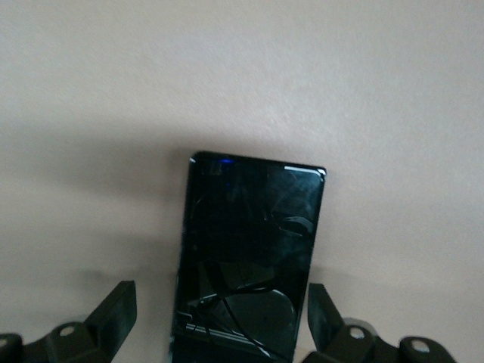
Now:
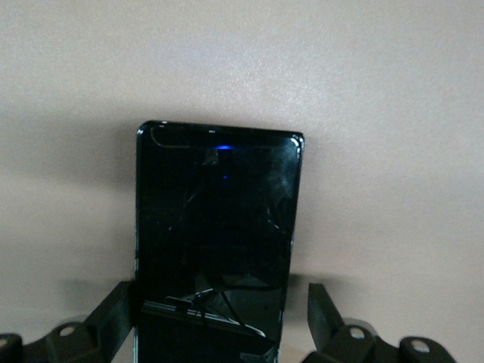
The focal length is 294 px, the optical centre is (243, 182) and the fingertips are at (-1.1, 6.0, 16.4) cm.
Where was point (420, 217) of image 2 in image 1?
[421, 239]
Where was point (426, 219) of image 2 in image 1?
[425, 241]
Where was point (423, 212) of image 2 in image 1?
[424, 234]
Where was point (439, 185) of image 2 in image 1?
[437, 213]
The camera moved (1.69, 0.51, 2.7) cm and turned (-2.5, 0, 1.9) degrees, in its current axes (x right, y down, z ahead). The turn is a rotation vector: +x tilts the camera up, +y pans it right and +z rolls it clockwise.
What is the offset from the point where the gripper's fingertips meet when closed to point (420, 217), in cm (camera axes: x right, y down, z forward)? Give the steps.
In image 1: (421, 239)
Lens distortion: small
With the camera's turn undone = (421, 239) rotated by (2.5, 0, -1.9) degrees = (421, 220)
Disparity in y = 220 - 217 = 3 px, too small to triangulate
Depth by eye ≈ 14.7 cm
Right of the camera ≈ 9.0 cm
Down from the camera ≈ 1.8 cm
Offset = (right, down, depth) - fingertips = (9.0, 1.8, 14.7) - (-1.1, 6.0, 16.4) = (10.1, -4.2, -1.7) cm
Between the fingers? no
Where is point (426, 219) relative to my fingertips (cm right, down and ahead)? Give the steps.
In image 1: (425, 241)
Lens distortion: small
With the camera's turn undone = (425, 241) rotated by (2.5, 0, -1.9) degrees = (425, 222)
Disparity in y = 222 - 219 = 3 px, too small to triangulate
Depth by eye ≈ 14.8 cm
Right of the camera = (x - centre x) × depth / focal length = (426 - 243) × 14.8 / 294 = 9.2 cm
Down from the camera = (y - centre y) × depth / focal length = (219 - 182) × 14.8 / 294 = 1.9 cm
Offset = (right, down, depth) - fingertips = (9.2, 1.9, 14.8) - (-1.1, 6.0, 16.4) = (10.3, -4.1, -1.6) cm
Between the fingers? no
